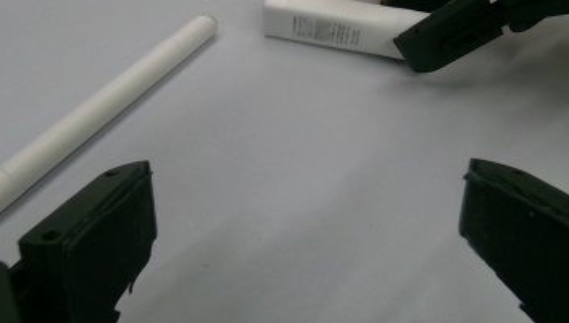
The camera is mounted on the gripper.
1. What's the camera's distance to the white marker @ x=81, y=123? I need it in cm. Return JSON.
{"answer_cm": 14.1}
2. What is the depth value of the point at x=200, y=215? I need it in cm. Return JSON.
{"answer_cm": 13.4}
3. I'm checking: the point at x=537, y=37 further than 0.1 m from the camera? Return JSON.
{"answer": true}
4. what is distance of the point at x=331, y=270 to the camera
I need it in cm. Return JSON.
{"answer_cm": 12.7}
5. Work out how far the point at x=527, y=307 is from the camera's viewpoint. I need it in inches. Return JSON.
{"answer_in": 2.9}
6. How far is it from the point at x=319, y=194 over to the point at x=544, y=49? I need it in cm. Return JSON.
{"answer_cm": 16.6}
